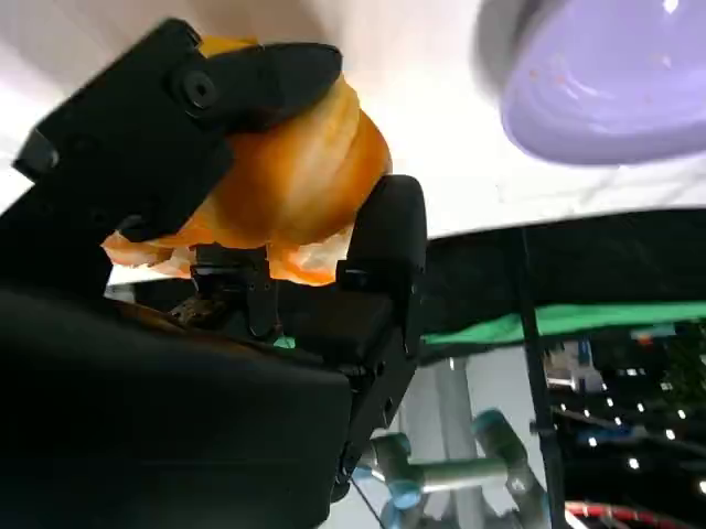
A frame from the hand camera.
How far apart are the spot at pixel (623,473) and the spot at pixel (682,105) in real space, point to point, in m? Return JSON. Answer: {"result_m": 4.717}
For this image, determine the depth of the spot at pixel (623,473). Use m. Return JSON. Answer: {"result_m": 3.864}
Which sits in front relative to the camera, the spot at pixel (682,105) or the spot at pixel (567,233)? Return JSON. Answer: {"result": "spot at pixel (682,105)"}
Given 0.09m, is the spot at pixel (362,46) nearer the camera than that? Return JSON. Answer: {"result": false}
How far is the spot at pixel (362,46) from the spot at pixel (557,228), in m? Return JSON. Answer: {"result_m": 0.646}
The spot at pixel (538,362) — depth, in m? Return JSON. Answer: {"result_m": 0.686}
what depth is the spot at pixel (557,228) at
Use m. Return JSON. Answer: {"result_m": 0.714}
